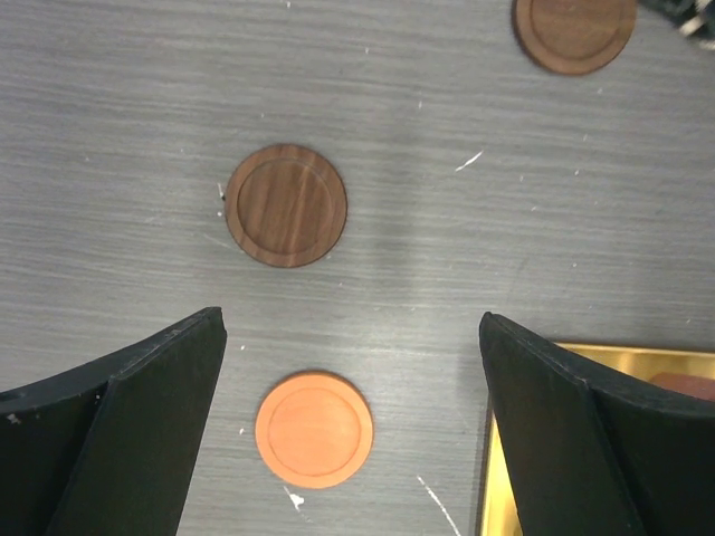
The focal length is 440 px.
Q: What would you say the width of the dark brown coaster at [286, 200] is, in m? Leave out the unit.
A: 0.087
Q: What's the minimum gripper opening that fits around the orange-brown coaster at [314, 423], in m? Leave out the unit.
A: 0.089
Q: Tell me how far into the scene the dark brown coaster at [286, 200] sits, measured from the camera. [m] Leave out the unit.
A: 0.320
